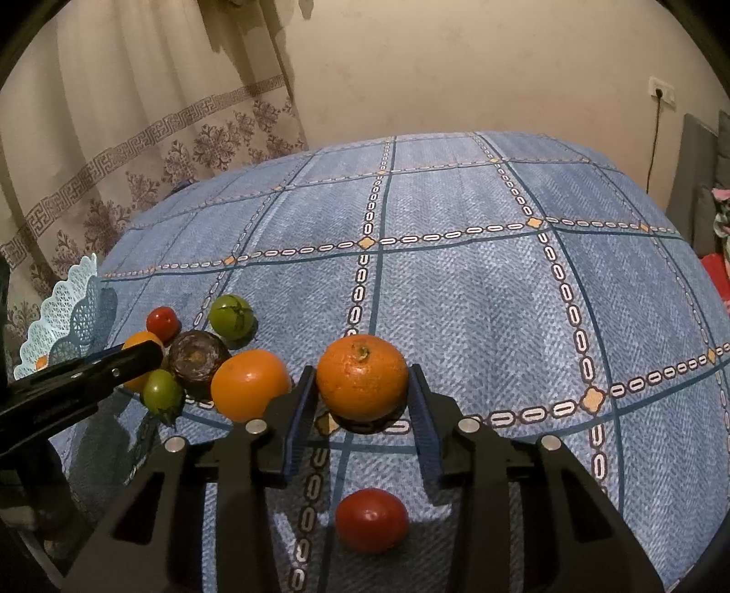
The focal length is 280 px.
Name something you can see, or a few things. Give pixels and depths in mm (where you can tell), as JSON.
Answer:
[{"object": "blue checked cloth", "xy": [479, 292], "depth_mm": 151}, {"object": "wall socket", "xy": [662, 94]}, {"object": "rough mandarin", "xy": [362, 377], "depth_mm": 103}, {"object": "small green tomato", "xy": [161, 393], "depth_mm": 129}, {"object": "patterned curtain", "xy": [137, 151]}, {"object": "red tomato", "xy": [372, 520], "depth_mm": 74}]

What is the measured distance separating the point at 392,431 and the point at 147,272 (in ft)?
1.046

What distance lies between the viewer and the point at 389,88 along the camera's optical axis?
2.500 ft

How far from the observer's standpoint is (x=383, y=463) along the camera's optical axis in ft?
0.347

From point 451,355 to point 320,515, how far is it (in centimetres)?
9.7

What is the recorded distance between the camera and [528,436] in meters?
0.094

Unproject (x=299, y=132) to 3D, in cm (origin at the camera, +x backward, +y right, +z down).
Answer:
(-92.6, -24.6, -65.4)

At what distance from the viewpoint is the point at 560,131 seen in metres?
0.688

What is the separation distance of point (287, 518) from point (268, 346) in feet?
0.325

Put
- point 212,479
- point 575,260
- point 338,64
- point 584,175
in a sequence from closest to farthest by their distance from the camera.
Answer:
point 212,479
point 575,260
point 584,175
point 338,64

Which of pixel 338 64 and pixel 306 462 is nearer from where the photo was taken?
pixel 306 462

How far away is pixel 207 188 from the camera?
1.313 ft

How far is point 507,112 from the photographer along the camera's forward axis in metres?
0.716

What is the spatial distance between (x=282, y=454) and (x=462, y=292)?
0.127 metres

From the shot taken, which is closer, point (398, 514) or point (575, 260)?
point (398, 514)

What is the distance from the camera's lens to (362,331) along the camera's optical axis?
0.154 meters

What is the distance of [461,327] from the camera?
14.0cm

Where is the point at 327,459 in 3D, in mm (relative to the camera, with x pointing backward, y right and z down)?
(-111, -16, 71)
